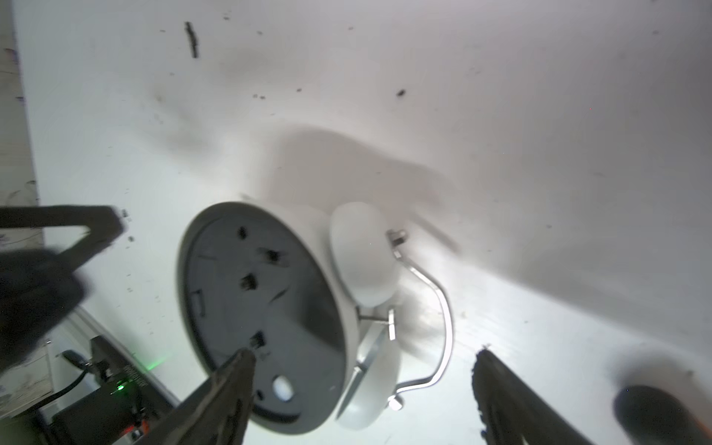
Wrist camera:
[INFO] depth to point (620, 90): 0.10m.
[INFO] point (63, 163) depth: 0.31m.
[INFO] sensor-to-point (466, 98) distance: 0.12m.
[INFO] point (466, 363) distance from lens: 0.14m.
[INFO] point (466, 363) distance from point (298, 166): 0.15m.
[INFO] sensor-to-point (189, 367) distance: 0.27m.
